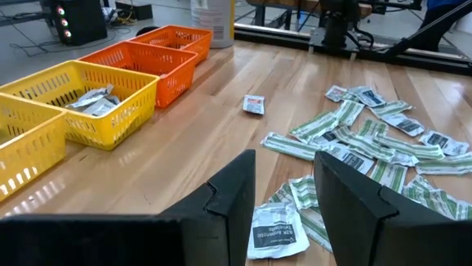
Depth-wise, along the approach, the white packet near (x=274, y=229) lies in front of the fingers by 3.7 inches.
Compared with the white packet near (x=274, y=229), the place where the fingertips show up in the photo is higher.
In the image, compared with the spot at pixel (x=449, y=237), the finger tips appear higher.
